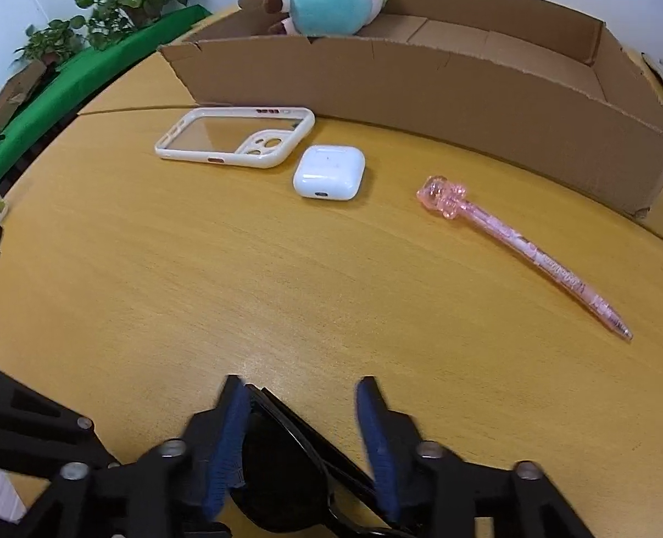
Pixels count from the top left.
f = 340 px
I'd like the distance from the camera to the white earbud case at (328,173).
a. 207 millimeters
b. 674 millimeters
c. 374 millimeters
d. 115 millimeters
a. 207 millimeters
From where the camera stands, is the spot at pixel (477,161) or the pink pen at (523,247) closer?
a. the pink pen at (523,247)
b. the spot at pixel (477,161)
a. the pink pen at (523,247)
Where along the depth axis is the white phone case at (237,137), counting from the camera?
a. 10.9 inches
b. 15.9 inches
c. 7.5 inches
a. 10.9 inches
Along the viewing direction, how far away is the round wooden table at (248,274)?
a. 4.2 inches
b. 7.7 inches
b. 7.7 inches
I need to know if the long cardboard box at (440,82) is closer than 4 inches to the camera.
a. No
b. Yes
a. No
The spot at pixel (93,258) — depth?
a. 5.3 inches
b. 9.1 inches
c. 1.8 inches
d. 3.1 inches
b. 9.1 inches
